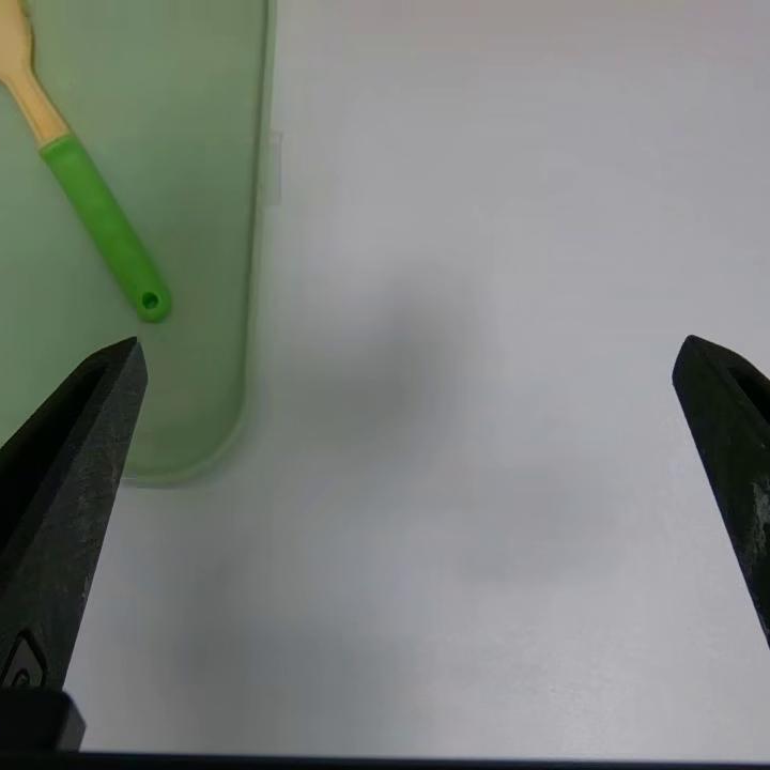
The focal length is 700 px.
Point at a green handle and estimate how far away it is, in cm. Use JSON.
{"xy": [64, 153], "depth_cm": 26.7}
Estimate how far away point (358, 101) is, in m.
0.280
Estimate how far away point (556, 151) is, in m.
0.274
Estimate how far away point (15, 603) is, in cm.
6.9
